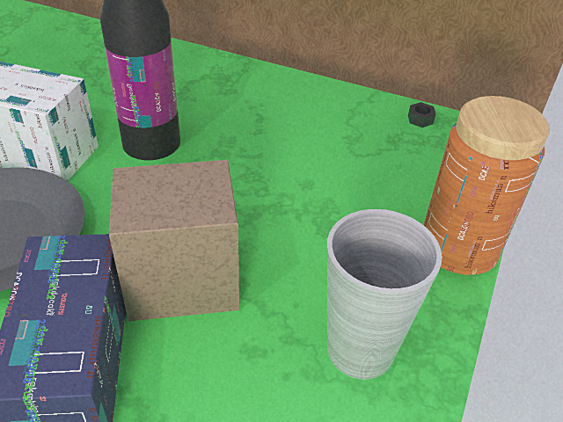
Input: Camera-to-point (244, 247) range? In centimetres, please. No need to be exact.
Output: Seen from the camera, point (244, 247) lies at a depth of 52 centimetres.
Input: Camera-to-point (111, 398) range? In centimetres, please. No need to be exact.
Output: Seen from the camera, point (111, 398) lies at a depth of 39 centimetres.
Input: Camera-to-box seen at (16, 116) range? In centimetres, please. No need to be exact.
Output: Seen from the camera, the box seen at (16, 116) lies at a depth of 52 centimetres.
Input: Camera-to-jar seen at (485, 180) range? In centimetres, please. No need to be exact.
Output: Seen from the camera, the jar seen at (485, 180) lies at a depth of 43 centimetres.
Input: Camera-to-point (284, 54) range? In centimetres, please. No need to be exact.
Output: Seen from the camera, point (284, 54) lies at a depth of 85 centimetres.
